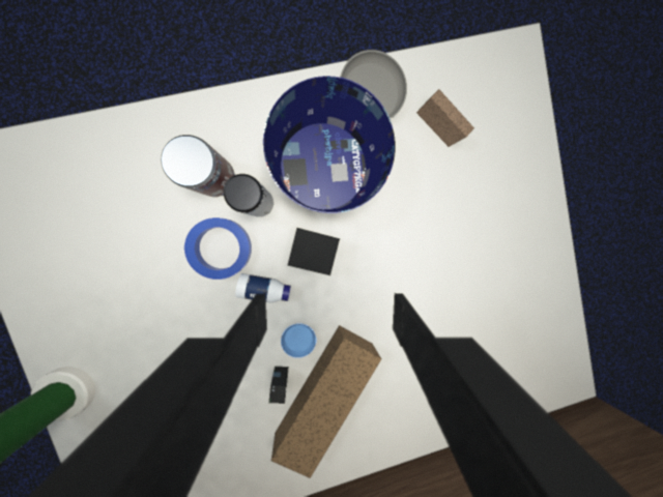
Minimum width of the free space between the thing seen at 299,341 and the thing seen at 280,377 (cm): 3 centimetres
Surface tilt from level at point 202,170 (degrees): 0°
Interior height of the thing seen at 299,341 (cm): 1 centimetre
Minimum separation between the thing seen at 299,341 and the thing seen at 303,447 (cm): 2 centimetres
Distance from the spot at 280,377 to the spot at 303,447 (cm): 13 centimetres
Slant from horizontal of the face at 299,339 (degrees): 0°
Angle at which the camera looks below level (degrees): 82°
